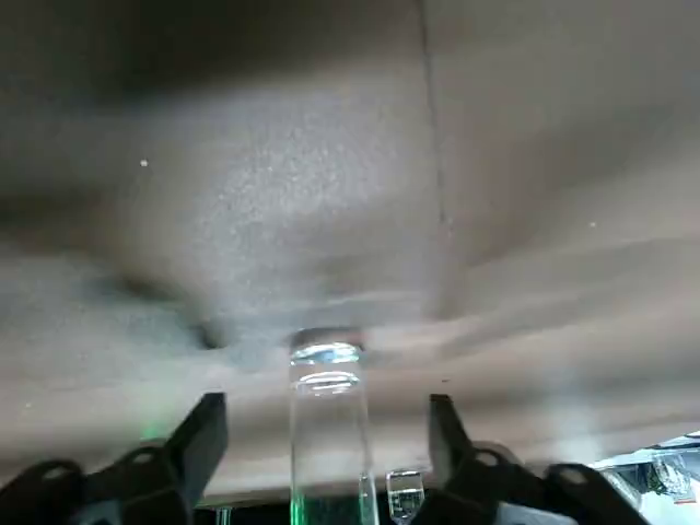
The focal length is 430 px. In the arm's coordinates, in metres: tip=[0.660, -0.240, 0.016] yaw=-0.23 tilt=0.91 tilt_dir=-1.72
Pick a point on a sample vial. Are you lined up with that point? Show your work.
Sample vial: pixel (325, 377)
Where the gripper would land if lowered vertically: (326, 362)
Offset right in the picture: about 0.000 m
Offset up in the picture: about 0.016 m (measured parallel to the ground, though from here the point appears below the landing spot)
Picture right, in the arm's axes = (cos(yaw), sin(yaw)) = (cos(-0.23), sin(-0.23)) = (0.974, -0.228)
Picture up, in the arm's axes = (-sin(yaw), cos(yaw)) = (0.228, 0.974)
Move = offset right * picture right + offset up * picture up = 0.000 * (0.974, -0.228) + 0.016 * (0.228, 0.974) = (0.004, 0.016) m
Goal = tip + move = (0.660, -0.240) + (0.004, 0.016) = (0.664, -0.224) m
Distance to move = sqrt(0.004^2 + 0.016^2) = 0.016 m
Lined up (within 0.02 m)? 0.016 < 0.02, so yes
